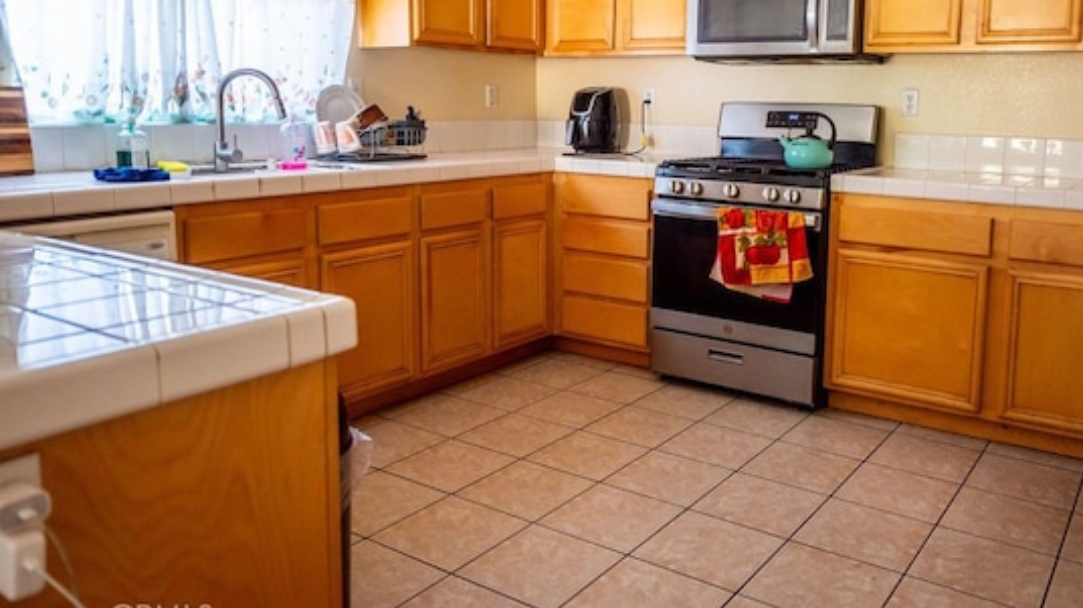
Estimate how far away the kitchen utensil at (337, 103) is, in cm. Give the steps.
Opposite edges: (315, 103), (365, 103)
Physical size ≈ 19.9 cm
Size in pixels = 365 − 315 = 50 px
Focal length ≈ 880 px
Depth = focal length × physical size / size in pixels = 880 × 19.9 / 50 = 350.2 cm
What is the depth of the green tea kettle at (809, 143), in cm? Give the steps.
Opposite edges: (808, 112), (808, 170)
Physical size ≈ 22.1 cm
Size in pixels = 170 − 112 = 58 px
Depth = focal length × physical size / size in pixels = 880 × 22.1 / 58 = 335.3 cm
